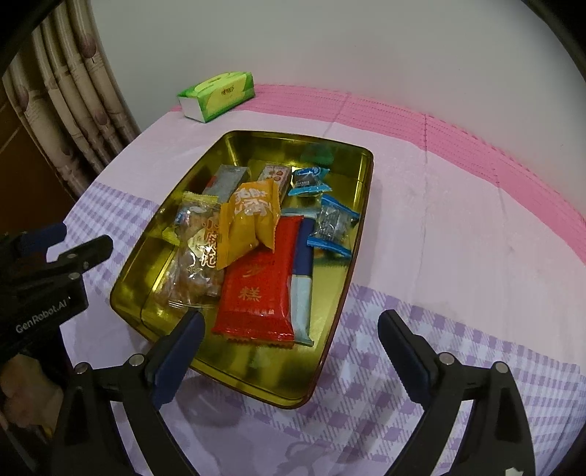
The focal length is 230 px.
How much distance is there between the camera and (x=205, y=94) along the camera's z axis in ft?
1.022

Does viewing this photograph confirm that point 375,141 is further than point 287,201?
Yes

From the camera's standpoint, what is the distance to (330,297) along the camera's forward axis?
17.8 cm

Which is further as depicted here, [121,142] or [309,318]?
[121,142]

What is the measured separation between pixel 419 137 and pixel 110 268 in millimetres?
481

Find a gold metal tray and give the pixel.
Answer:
(361, 171)

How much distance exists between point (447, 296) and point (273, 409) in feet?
0.583

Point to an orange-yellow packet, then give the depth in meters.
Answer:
(249, 219), 0.151 meters

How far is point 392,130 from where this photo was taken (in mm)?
299

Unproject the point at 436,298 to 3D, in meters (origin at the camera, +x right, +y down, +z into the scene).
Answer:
(0.131, 0.044, 0.169)

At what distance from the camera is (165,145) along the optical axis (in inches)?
13.03

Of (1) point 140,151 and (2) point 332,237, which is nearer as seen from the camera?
(2) point 332,237

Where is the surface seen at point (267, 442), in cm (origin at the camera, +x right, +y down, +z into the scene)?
(-1.7, 14.4, 12.1)

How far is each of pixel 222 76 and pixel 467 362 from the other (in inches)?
22.86

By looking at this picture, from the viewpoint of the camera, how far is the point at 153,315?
0.175 m

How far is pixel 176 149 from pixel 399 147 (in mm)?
351

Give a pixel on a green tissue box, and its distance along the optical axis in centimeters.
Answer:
(217, 95), 33.0 centimeters

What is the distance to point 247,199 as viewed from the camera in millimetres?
157

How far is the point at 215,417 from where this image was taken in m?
0.133

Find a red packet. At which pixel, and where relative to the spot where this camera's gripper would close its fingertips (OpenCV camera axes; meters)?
(260, 289), offset (-0.023, -0.008, 0.030)

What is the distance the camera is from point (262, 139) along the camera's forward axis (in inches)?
9.31
